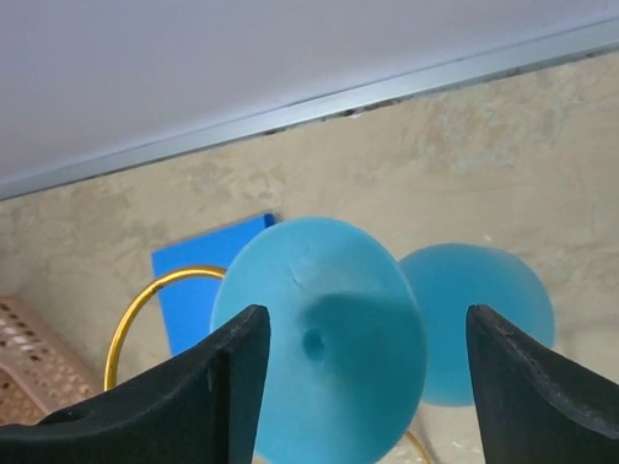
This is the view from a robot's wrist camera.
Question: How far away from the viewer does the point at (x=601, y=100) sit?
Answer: Roughly 428 mm

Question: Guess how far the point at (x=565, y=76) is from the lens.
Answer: Roughly 446 mm

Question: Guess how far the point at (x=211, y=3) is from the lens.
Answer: Roughly 408 mm

